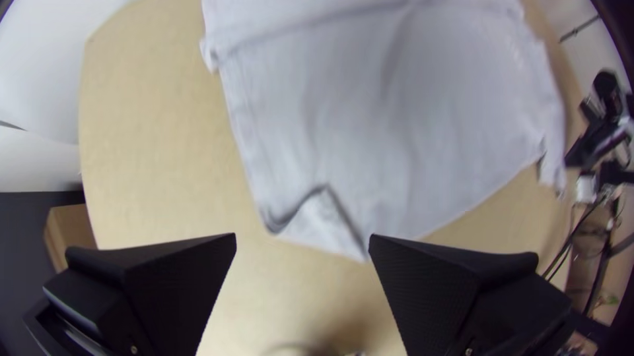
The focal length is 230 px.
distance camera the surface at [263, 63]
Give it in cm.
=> 22.4 centimetres
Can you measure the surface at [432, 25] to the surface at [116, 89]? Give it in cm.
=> 45.7 centimetres
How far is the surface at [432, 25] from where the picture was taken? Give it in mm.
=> 220 millimetres
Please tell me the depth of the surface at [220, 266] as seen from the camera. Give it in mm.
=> 88 millimetres
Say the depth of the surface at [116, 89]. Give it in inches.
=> 9.0 inches
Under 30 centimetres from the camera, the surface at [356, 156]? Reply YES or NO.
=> YES
